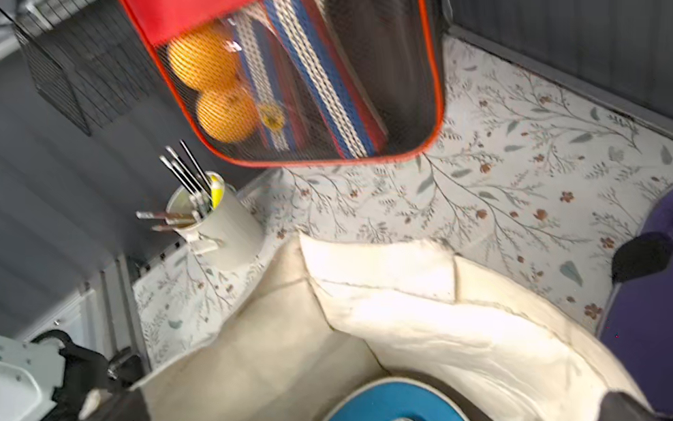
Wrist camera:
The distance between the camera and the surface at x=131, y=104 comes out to 70.8 centimetres.
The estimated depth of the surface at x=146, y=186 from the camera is 80.3 centimetres.
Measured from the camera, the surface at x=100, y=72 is 66.1 centimetres away.
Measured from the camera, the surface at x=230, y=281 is 71.8 centimetres away.
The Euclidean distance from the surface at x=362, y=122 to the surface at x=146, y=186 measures 64.5 centimetres.
